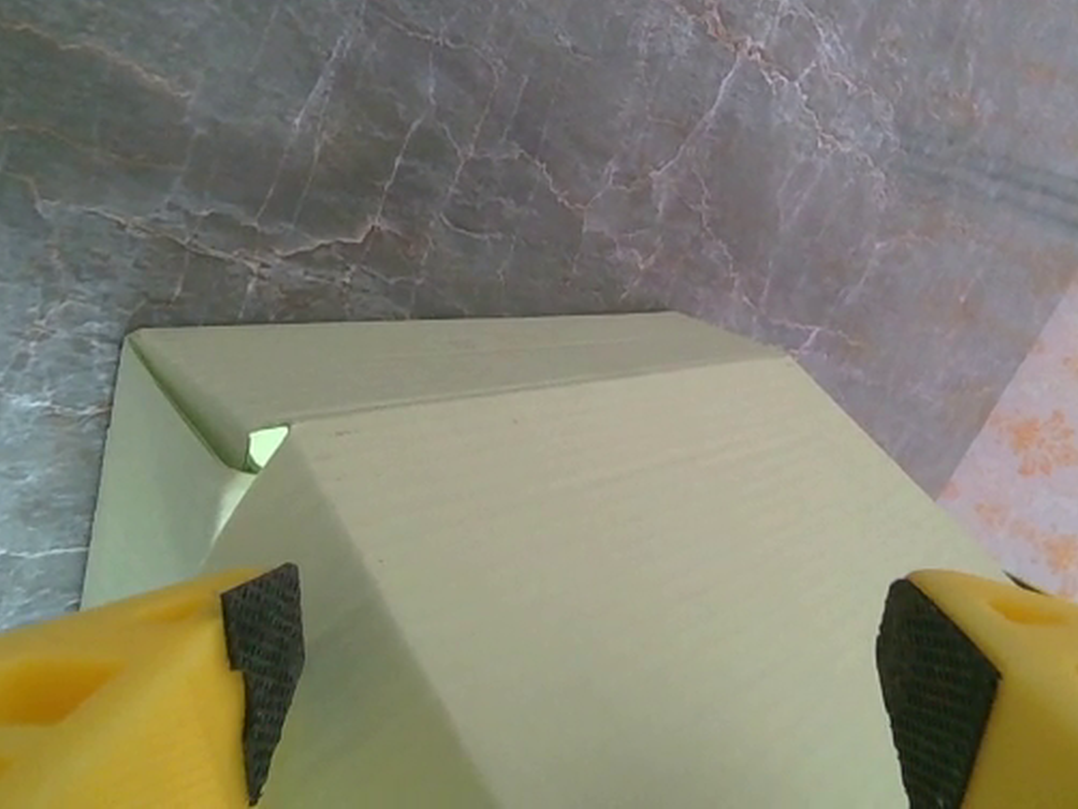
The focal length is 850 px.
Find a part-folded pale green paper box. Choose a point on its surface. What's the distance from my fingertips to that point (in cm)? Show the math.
Where the fingertips would meet: pixel (592, 608), depth ~ 9.4 cm
Part-folded pale green paper box: pixel (600, 550), depth ~ 11.8 cm
Forward = object depth - fingertip depth = 11.8 - 9.4 = 2.4 cm
Right of the fingertips ~ 0.1 cm
Down from the fingertips ~ 0.1 cm
Distance = sqrt(forward**2 + right**2 + down**2) = sqrt(2.4**2 + 0.1**2 + 0.1**2) = 2.4 cm
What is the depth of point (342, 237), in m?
0.153
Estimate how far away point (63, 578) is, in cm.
14.1
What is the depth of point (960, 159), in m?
0.362
